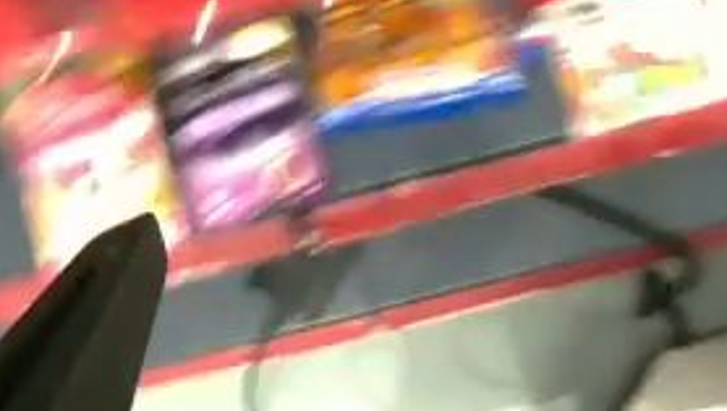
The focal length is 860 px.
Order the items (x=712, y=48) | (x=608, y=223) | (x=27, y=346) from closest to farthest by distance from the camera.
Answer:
(x=27, y=346) < (x=712, y=48) < (x=608, y=223)

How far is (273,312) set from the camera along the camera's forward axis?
1.05 m

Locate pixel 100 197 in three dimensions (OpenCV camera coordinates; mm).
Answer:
(-214, -4, 723)

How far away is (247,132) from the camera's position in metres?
0.71

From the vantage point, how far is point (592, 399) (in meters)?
1.12

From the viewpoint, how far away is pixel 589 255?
1.07 meters

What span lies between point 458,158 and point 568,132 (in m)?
0.09

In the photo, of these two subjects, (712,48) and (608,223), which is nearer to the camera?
(712,48)

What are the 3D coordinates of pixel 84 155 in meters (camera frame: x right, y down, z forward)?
(-0.227, -0.038, 0.728)

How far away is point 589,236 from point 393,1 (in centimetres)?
50.1

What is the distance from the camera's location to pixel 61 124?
2.403 ft

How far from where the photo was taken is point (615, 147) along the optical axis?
2.316 ft

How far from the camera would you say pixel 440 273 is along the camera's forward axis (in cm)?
108.2

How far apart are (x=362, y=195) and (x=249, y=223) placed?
9.5 centimetres

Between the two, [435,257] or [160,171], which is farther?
[435,257]

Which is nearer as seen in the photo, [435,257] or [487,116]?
[487,116]

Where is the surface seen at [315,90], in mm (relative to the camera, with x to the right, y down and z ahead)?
(-38, -90, 704)

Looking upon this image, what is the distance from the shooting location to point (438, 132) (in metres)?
0.70

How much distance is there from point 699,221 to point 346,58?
584 millimetres

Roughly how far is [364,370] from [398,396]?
0.06 metres

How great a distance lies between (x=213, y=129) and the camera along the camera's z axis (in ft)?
2.35

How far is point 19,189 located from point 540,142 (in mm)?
442

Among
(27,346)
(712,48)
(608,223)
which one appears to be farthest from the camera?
(608,223)
